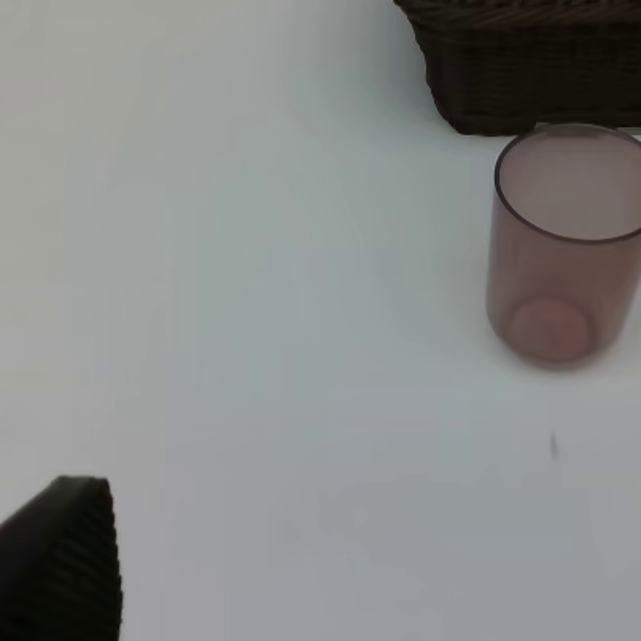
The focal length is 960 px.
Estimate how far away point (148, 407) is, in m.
0.426
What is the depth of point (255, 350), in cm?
44.5
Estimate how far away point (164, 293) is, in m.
0.467
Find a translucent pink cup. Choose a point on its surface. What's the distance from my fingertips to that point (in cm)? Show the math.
Where the fingertips would meet: pixel (404, 500), depth ≈ 12.4 cm
Translucent pink cup: pixel (582, 191), depth ≈ 40.7 cm
Forward = object depth - fingertip depth = 40.7 - 12.4 = 28.3 cm
Right of the fingertips ≈ 8.3 cm
Down from the fingertips ≈ -6.1 cm
Straight-line distance = √(forward² + right² + down²) = √(28.3² + 8.3² + (-6.1)²) = 30.1 cm
